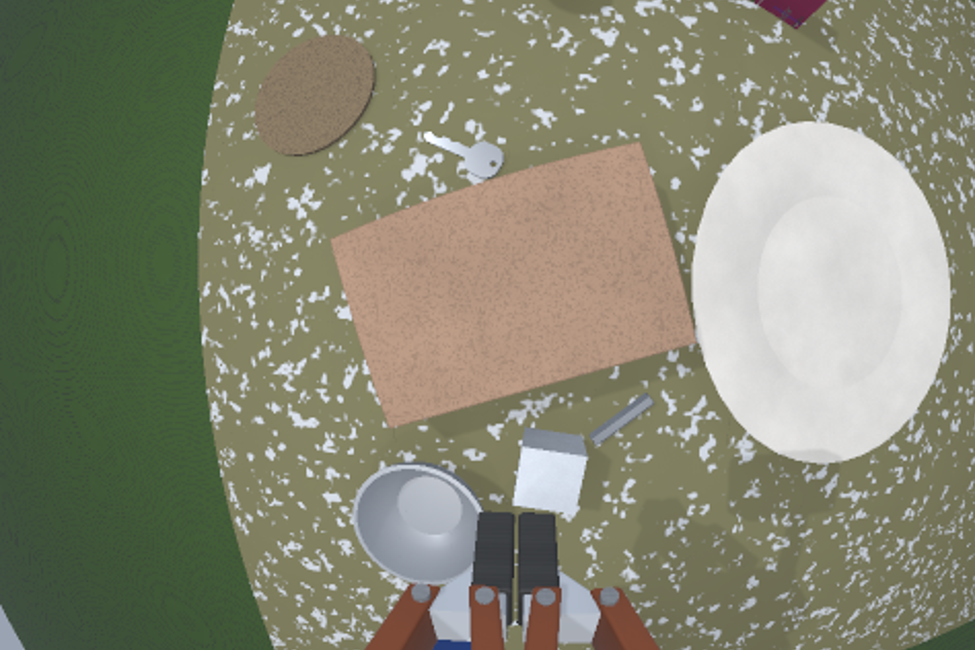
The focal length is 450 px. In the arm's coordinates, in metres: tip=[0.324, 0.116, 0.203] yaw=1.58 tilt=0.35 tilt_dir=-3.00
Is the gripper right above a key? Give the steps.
Key: at (472, 155)
Spot straight below the gripper: (530, 405)
Offset right in the picture ~ -0.039 m
Offset up in the picture ~ 0.151 m
Picture right, in the arm's axes = (cos(yaw), sin(yaw)) = (cos(1.58), sin(1.58)) = (-0.009, 1.000)
Picture up, in the arm's axes = (-sin(yaw), cos(yaw)) = (-1.000, -0.009)
Move = offset right * picture right + offset up * picture up = -0.039 * (-0.009, 1.000) + 0.151 * (-1.000, -0.009) = (-0.151, -0.040) m
Goal = tip + move = (0.324, 0.116) + (-0.151, -0.040) = (0.173, 0.076) m
Length of the move = sqrt((-0.151)**2 + (-0.040)**2) = 0.156 m
Lined up (within 0.02 m)? 0.156 >= 0.02, so no
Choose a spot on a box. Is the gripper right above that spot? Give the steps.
Box: at (515, 284)
Spot straight below the gripper: (530, 405)
Offset right in the picture ~ -0.008 m
Offset up in the picture ~ 0.072 m
Picture right, in the arm's axes = (cos(yaw), sin(yaw)) = (cos(1.58), sin(1.58)) = (-0.009, 1.000)
Picture up, in the arm's axes = (-sin(yaw), cos(yaw)) = (-1.000, -0.009)
Move = offset right * picture right + offset up * picture up = -0.008 * (-0.009, 1.000) + 0.072 * (-1.000, -0.009) = (-0.072, -0.009) m
Goal = tip + move = (0.324, 0.116) + (-0.072, -0.009) = (0.252, 0.107) m
Length of the move = sqrt((-0.072)**2 + (-0.009)**2) = 0.073 m
Lined up (within 0.02 m)? 0.073 >= 0.02, so no
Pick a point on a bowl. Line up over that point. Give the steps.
Bowl: at (418, 521)
Spot straight below the gripper: (530, 405)
Offset right in the picture ~ -0.073 m
Offset up in the picture ~ -0.083 m
Picture right, in the arm's axes = (cos(yaw), sin(yaw)) = (cos(1.58), sin(1.58)) = (-0.009, 1.000)
Picture up, in the arm's axes = (-sin(yaw), cos(yaw)) = (-1.000, -0.009)
Move = offset right * picture right + offset up * picture up = -0.073 * (-0.009, 1.000) + (-0.083) * (-1.000, -0.009) = (0.084, -0.072) m
Goal = tip + move = (0.324, 0.116) + (0.084, -0.072) = (0.408, 0.044) m
Length of the move = sqrt(0.084**2 + (-0.072)**2) = 0.111 m
Lined up to begin with (within 0.02 m)? 0.111 >= 0.02, so no
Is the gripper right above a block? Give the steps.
Block: at (550, 472)
Spot straight below the gripper: (530, 405)
Offset right in the picture ~ 0.014 m
Offset up in the picture ~ -0.027 m
Picture right, in the arm's axes = (cos(yaw), sin(yaw)) = (cos(1.58), sin(1.58)) = (-0.009, 1.000)
Picture up, in the arm's axes = (-sin(yaw), cos(yaw)) = (-1.000, -0.009)
Move = offset right * picture right + offset up * picture up = 0.014 * (-0.009, 1.000) + (-0.027) * (-1.000, -0.009) = (0.027, 0.014) m
Goal = tip + move = (0.324, 0.116) + (0.027, 0.014) = (0.351, 0.130) m
Length of the move = sqrt(0.027**2 + 0.014**2) = 0.030 m
Lined up (within 0.02 m)? 0.030 >= 0.02, so no
